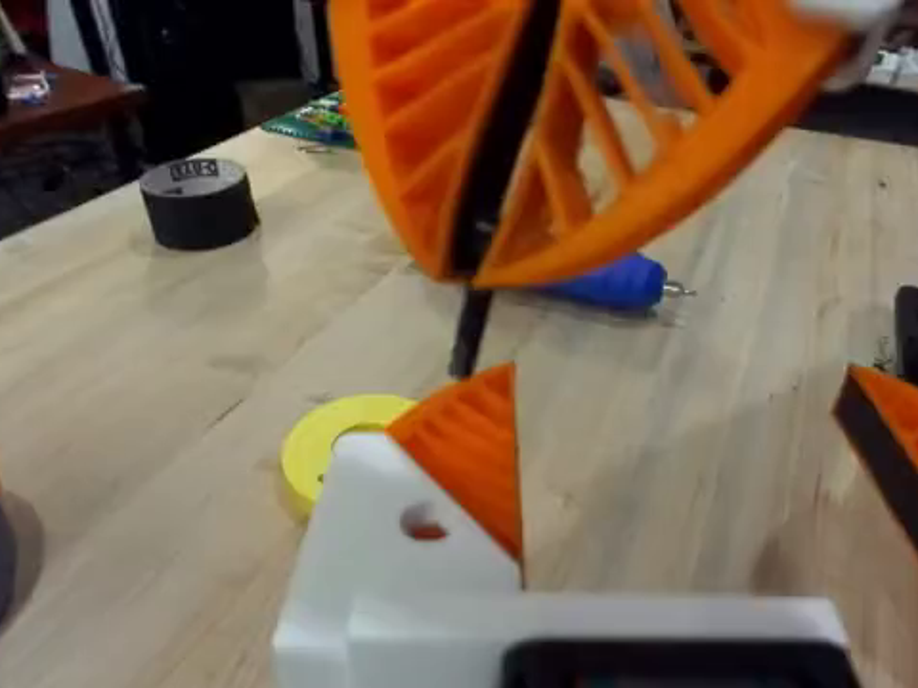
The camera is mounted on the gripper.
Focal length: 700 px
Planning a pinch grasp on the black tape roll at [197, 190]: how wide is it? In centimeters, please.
About 8.2cm

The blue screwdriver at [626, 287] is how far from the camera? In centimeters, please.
About 50.6cm

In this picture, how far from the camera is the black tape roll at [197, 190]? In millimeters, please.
About 587mm

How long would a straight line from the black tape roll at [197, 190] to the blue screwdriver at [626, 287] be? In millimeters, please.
About 368mm

